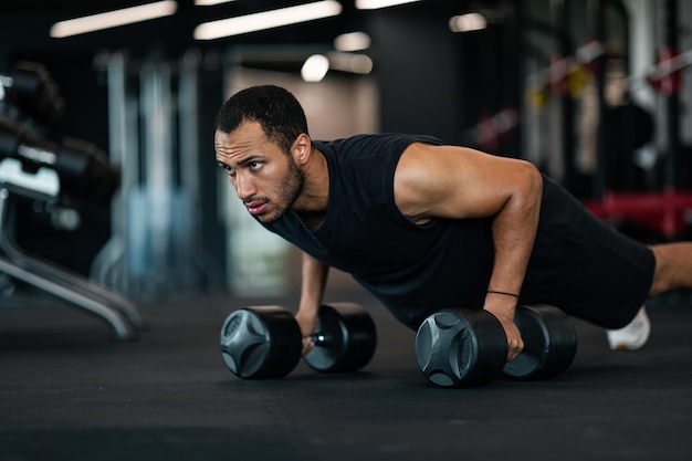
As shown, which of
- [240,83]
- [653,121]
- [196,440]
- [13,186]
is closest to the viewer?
[196,440]

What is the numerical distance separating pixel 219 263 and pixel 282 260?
0.79 meters

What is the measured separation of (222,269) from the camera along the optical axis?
8539mm

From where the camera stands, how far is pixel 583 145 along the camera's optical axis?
9969 millimetres

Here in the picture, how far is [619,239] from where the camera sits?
2.58 meters

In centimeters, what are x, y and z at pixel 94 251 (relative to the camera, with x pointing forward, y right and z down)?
(838, -203, 17)

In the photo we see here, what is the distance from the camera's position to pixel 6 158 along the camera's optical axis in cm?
368

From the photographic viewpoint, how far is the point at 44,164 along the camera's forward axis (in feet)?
12.2

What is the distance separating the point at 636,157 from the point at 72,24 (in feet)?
14.4

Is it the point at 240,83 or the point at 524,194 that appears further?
the point at 240,83

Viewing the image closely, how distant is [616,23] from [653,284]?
728cm

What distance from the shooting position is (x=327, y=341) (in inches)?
96.3

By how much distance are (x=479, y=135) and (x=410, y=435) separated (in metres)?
8.78

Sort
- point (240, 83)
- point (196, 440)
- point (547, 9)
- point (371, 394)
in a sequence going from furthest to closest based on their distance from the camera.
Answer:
point (547, 9) > point (240, 83) > point (371, 394) > point (196, 440)

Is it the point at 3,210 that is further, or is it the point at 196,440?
the point at 3,210

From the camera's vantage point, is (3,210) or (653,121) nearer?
(3,210)

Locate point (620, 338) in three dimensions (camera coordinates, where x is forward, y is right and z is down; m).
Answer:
(2.94, 0.78, 0.31)

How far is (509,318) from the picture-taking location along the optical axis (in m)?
2.10

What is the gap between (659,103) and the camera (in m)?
7.59

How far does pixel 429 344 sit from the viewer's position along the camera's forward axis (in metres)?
2.06

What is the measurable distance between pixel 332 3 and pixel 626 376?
604cm

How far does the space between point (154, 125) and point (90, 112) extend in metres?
0.86

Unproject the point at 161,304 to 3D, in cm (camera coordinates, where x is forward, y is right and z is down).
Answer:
(666, -118, 48)
